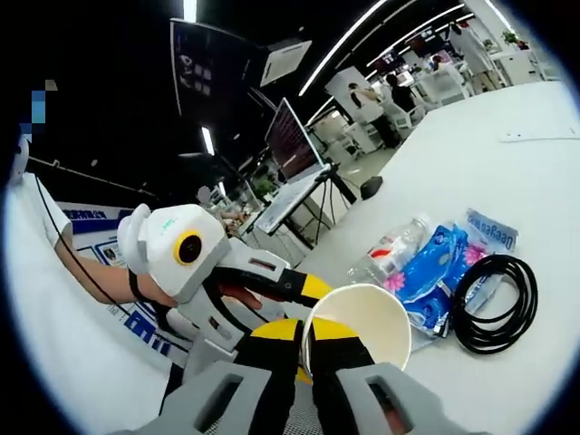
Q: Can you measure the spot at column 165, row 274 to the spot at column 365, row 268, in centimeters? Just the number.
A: 24.2
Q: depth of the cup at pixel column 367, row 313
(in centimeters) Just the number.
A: 11.9
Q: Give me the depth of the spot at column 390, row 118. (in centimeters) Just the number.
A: 237.6
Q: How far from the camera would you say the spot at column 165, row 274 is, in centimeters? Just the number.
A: 11.2
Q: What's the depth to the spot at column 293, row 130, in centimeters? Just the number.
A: 52.4
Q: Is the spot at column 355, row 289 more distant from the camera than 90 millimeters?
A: yes
